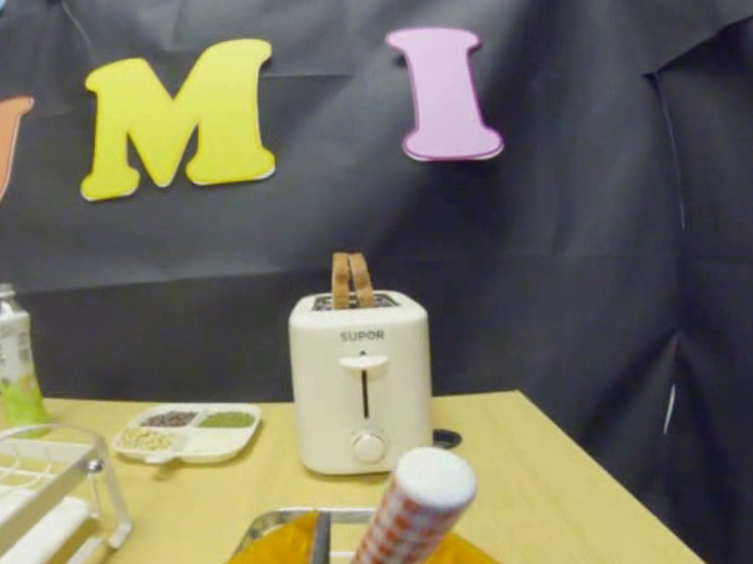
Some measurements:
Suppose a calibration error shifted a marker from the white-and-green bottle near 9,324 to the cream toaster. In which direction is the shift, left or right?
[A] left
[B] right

B

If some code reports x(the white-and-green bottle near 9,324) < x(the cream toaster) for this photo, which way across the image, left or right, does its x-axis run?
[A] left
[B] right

B

